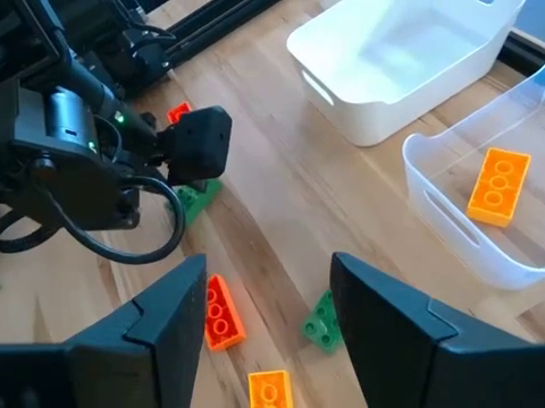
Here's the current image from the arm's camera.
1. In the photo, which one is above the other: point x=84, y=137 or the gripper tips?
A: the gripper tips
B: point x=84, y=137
B
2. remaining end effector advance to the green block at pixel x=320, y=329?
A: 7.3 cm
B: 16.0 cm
B
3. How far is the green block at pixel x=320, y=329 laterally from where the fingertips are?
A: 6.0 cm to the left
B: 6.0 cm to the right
B
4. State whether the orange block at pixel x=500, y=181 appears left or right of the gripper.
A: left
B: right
B
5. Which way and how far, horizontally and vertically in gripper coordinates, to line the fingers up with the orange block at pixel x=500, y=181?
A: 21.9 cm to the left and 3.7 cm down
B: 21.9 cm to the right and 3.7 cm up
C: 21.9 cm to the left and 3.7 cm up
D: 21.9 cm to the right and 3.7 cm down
D
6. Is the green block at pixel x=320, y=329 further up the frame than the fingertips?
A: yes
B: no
B
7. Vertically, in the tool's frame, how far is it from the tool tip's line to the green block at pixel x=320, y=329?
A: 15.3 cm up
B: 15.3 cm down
B
